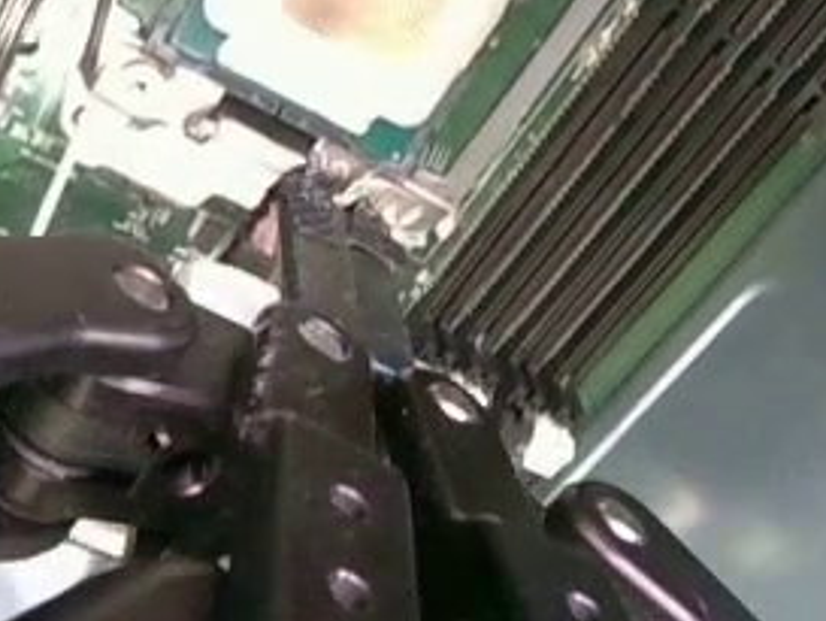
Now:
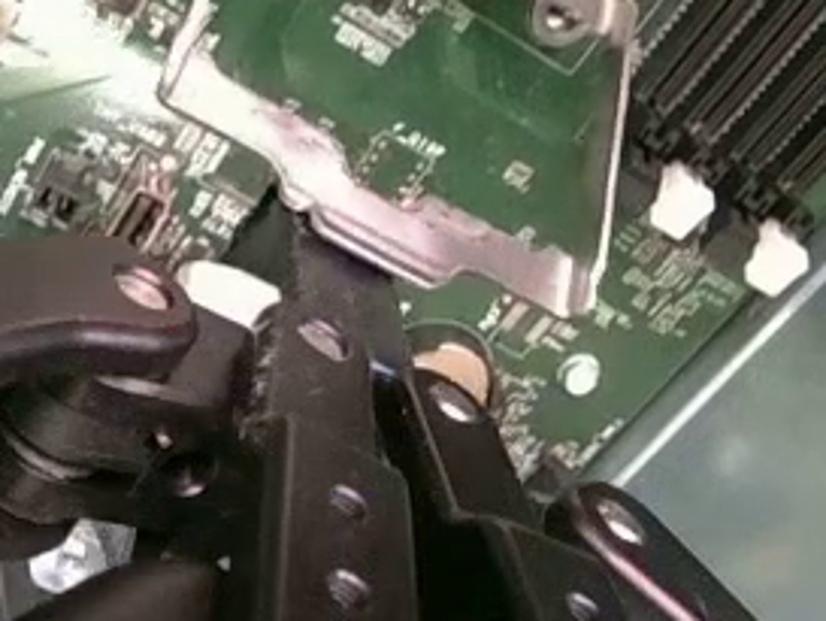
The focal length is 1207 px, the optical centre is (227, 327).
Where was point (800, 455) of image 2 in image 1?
hidden
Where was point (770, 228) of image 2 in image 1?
[542, 422]
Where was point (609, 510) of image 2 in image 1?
on the gripper
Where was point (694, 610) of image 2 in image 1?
on the gripper
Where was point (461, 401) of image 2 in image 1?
on the gripper
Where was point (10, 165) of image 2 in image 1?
out of view
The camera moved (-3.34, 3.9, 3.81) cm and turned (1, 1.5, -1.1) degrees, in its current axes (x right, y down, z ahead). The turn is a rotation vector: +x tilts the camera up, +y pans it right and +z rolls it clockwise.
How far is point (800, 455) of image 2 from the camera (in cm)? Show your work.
In image 1: hidden, so can't triangulate
Depth by eye ≈ 21.4 cm
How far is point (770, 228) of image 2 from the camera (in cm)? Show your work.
In image 1: (542, 422)
Lens distortion: small
With the camera's turn undone = (542, 422) rotated by (-1, -1.5, 1.1) degrees = (507, 448)
Parallax in x = 507 - 770 = -263 px
Pixels from centre = 507 - 227 = 280 px
Depth = (focal length * move right - pixels from centre * move ahead) / parallax = (1207 * (-3.34) - 280 * 3.81) / (-263) = (-4031.38 - 1066.8) / (-263) = -5098.18 / (-263) = 19.4 cm
